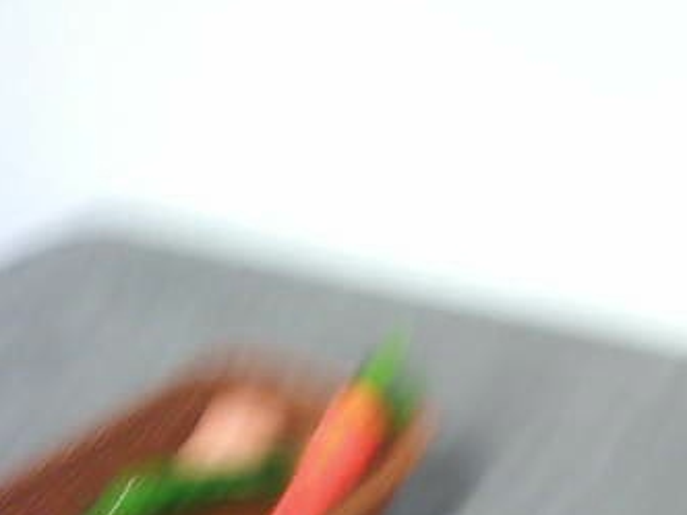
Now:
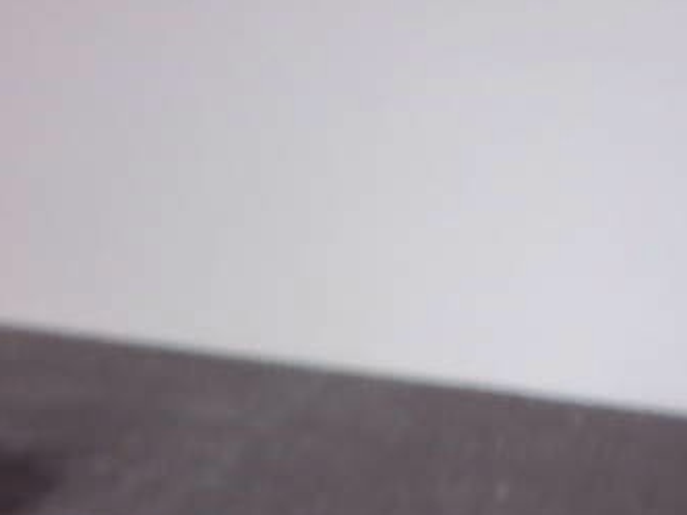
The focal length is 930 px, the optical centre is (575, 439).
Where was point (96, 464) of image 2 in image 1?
[505, 459]
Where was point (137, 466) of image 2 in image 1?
[535, 463]
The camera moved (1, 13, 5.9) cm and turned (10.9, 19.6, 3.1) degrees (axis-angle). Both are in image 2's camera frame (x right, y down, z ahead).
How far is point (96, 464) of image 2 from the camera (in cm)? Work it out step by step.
Match in image 1: (505, 459)
Lens distortion: small
With the camera's turn undone = (505, 459) rotated by (-10.9, -19.6, -3.1) degrees = (162, 665)
Shift in y = 665 − 464 = 201 px
Pixels from centre = 665 − 439 = 226 px
Depth = (focal length × move down − pixels from centre × move ahead) / shift = (930 × 13 − 226 × 5.9) / 201 = (12090 − 1333.4) / 201 = 10756.6 / 201 = 53.5 cm
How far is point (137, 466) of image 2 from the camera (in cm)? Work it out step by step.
Match in image 1: (535, 463)
Lens distortion: small
With the camera's turn undone = (535, 463) rotated by (-10.9, -19.6, -3.1) degrees = (199, 666)
Shift in y = 666 − 466 = 200 px
Pixels from centre = 666 − 439 = 227 px
Depth = (focal length × move down − pixels from centre × move ahead) / shift = (930 × 13 − 227 × 5.9) / 200 = (12090 − 1339.3) / 200 = 10750.7 / 200 = 53.8 cm
